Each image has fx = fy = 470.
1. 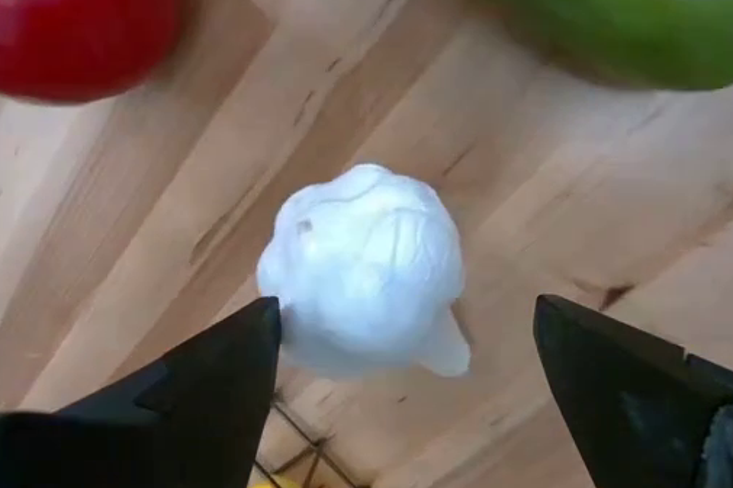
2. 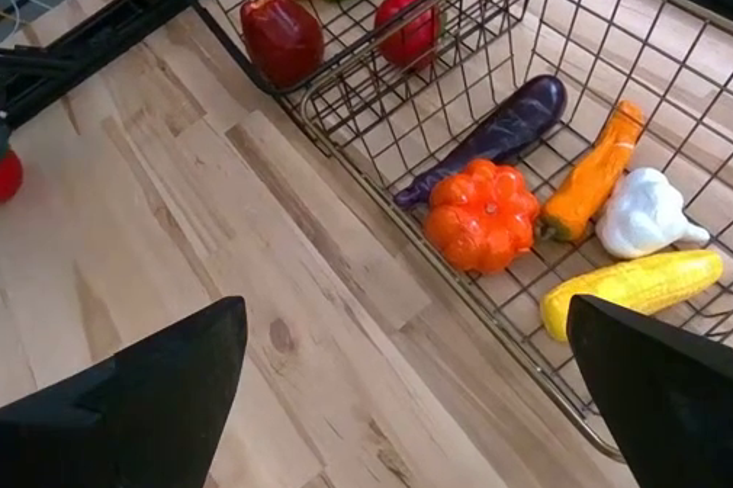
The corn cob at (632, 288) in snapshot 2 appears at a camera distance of 30.2 centimeters.
